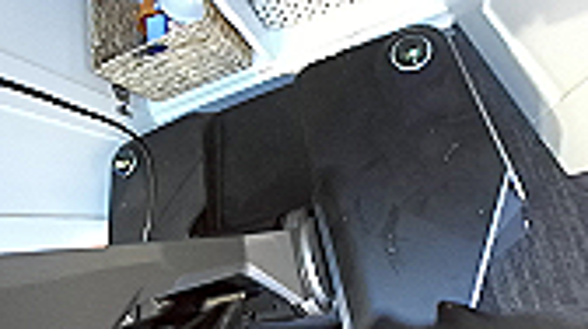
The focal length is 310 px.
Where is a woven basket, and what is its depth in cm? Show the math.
Position in the image: (208, 54)
Endpoints: (92, 50), (250, 50)
Span in pixels = 250 - 92 = 158 px
Real span ≈ 36.6 cm
Distance = focal length * real span / span in pixels = 310 * 36.6 / 158 = 71.8 cm
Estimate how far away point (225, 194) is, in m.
0.53
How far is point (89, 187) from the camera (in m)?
0.64
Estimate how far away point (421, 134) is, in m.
0.41
